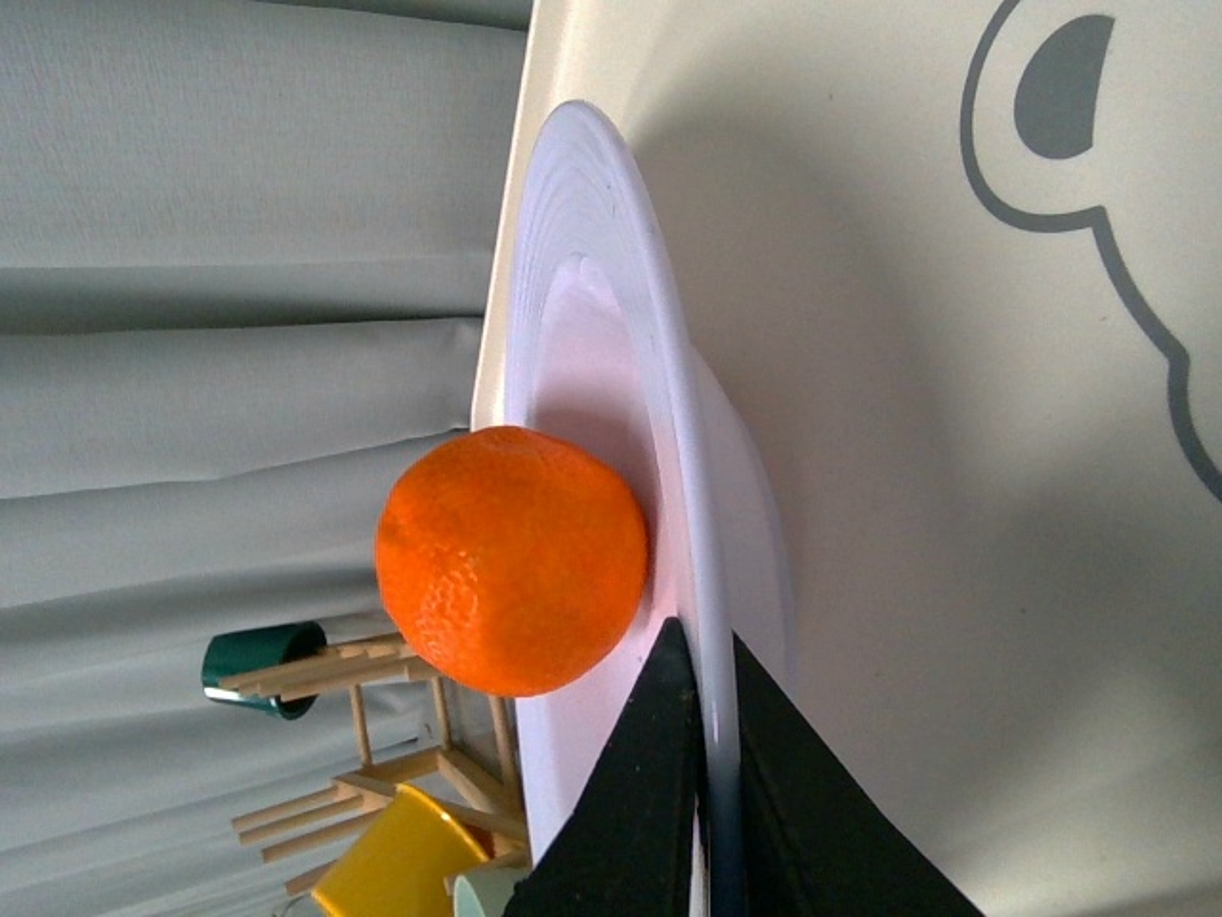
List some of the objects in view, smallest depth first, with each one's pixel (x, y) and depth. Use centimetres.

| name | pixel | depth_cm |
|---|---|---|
| orange fruit | [512, 560] | 14.8 |
| gray curtain | [245, 249] | 28.2 |
| dark green mug | [239, 652] | 55.4 |

